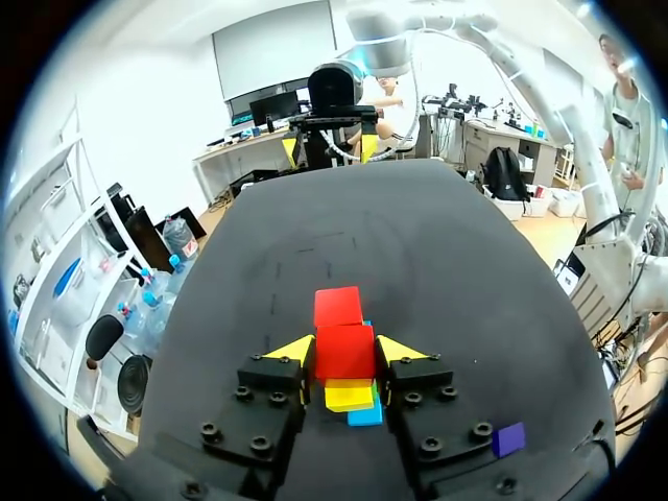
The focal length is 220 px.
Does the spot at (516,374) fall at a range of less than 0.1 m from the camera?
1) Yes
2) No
2

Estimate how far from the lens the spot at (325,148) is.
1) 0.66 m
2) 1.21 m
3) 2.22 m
3

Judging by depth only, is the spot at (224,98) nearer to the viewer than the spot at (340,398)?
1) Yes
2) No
2

